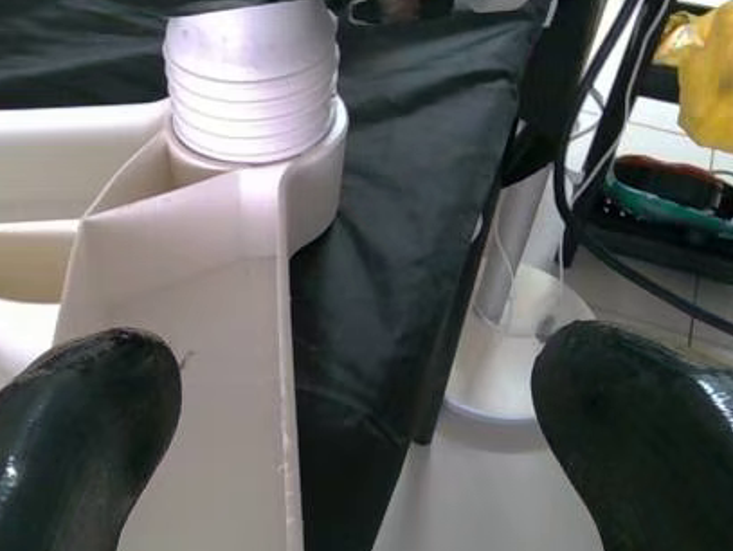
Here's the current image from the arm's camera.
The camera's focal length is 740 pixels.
> How far is point (706, 134) from me, looking through this camera?
About 0.865 m.
> Next: point (258, 182) or point (317, 256), which is closer to the camera?
I'd say point (258, 182).
> How far does point (155, 222) lie from the point of view of this shot?
Roughly 0.193 m.
> Looking at this photo, what's the depth of point (723, 42)?
Estimated at 0.844 m.
